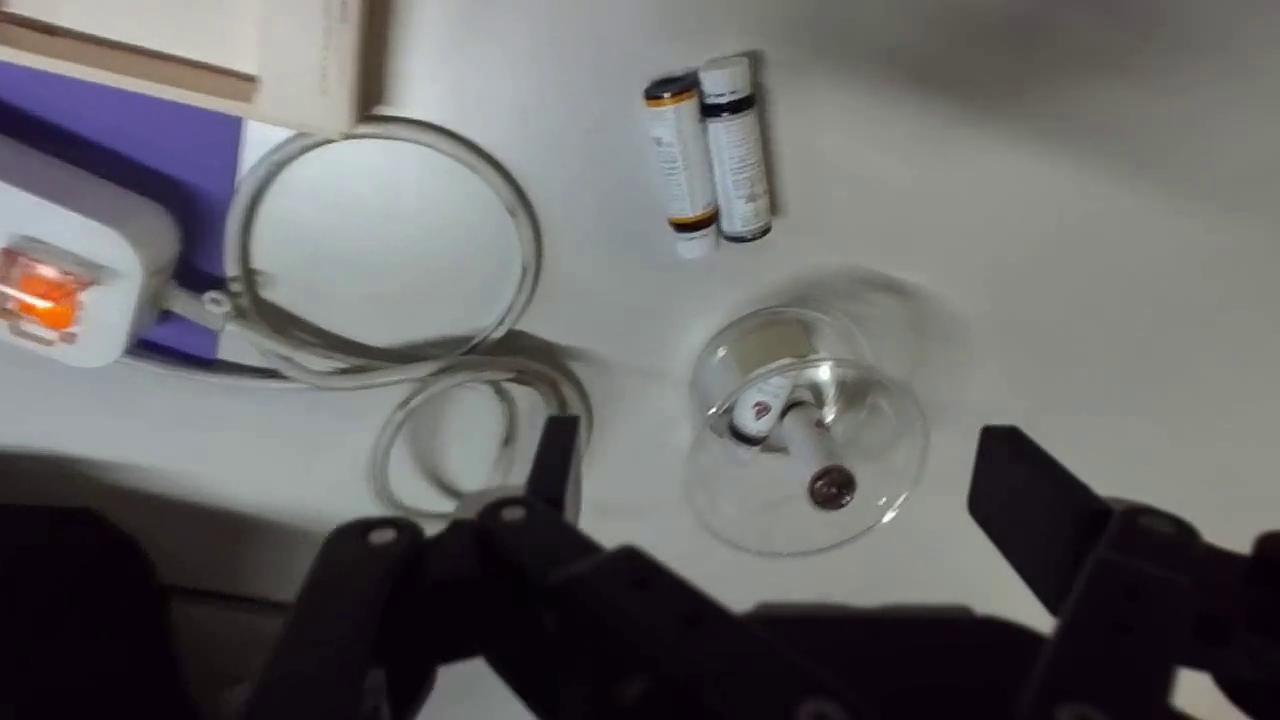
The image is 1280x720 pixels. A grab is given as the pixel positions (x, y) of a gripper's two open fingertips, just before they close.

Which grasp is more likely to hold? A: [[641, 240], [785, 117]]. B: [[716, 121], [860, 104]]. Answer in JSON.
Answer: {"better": "A", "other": "finger_hits_object"}

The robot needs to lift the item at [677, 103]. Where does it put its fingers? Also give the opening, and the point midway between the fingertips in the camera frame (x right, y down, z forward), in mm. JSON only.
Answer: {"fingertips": [[635, 177], [781, 140]], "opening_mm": 69, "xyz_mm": [29, -95, 338]}

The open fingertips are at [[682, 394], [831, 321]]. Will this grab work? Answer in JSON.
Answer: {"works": true}

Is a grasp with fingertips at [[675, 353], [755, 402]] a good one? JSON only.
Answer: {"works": true}

